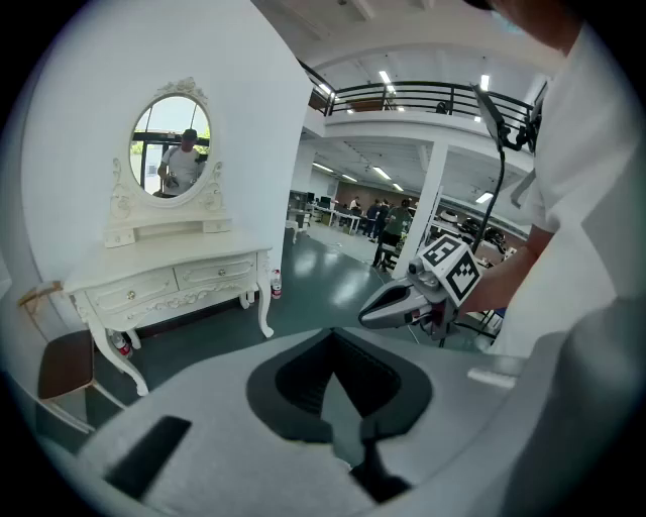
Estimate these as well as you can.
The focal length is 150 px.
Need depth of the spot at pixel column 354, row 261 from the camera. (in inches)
Around 117.8 in

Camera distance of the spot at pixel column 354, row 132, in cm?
Around 266.8 cm

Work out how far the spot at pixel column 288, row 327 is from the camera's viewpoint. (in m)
Around 1.273 m

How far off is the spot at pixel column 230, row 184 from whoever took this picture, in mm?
Around 948 mm

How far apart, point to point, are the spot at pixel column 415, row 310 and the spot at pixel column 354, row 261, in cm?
Around 283.8 cm

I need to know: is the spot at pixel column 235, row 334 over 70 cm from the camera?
Yes

